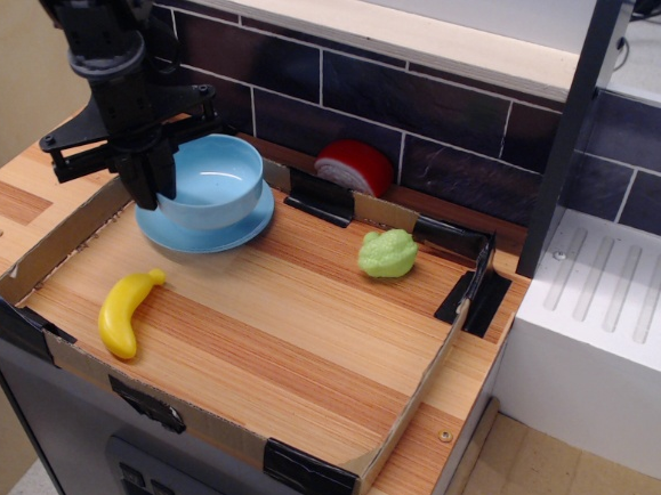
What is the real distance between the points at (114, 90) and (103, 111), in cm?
1.4
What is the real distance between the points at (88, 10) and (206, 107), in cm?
9.8
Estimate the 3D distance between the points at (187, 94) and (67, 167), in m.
0.082
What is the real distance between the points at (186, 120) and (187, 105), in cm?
2.0
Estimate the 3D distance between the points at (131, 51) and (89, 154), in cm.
7.5
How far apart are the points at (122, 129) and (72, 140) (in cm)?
2.9
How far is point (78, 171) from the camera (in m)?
0.411
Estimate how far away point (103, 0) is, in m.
0.333
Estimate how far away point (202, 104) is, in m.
0.415
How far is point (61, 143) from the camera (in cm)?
39.2
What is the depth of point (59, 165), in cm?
40.6
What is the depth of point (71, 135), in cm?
39.6
